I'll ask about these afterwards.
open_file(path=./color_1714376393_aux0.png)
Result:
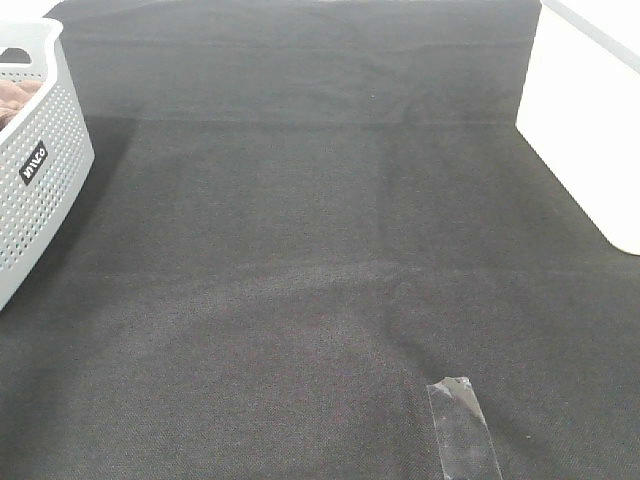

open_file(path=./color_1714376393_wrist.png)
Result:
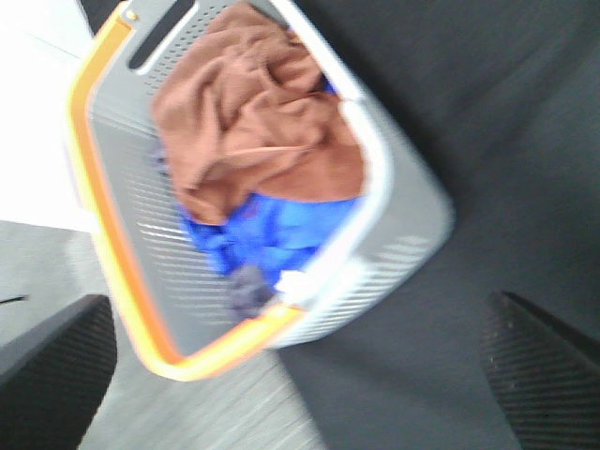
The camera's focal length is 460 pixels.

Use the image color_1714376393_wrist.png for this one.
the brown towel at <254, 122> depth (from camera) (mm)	502
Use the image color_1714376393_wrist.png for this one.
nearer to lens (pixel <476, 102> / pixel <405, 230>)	pixel <405, 230>
